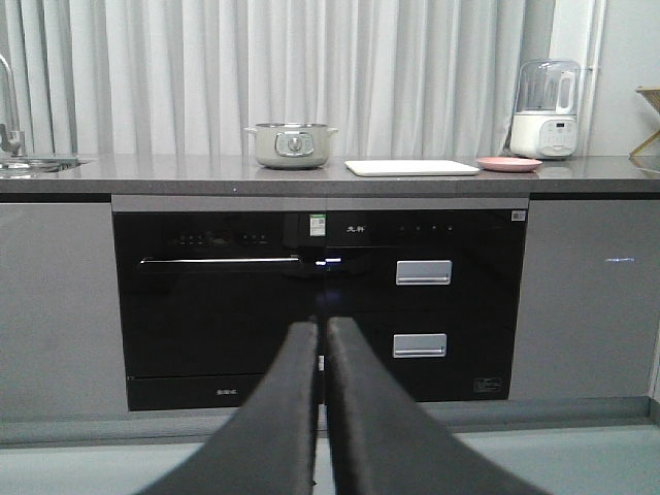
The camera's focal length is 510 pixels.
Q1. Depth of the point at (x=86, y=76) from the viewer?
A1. 1.90 metres.

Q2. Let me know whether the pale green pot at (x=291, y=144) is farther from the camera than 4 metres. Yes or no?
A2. No.

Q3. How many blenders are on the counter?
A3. One

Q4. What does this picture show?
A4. It shows a kitchen counter with grey cabinets and a black built-in appliance below, and a pot, a white board, a pink dish and a blender on top, in front of a pale curtain.

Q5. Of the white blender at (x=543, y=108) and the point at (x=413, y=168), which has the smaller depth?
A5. The point at (x=413, y=168).

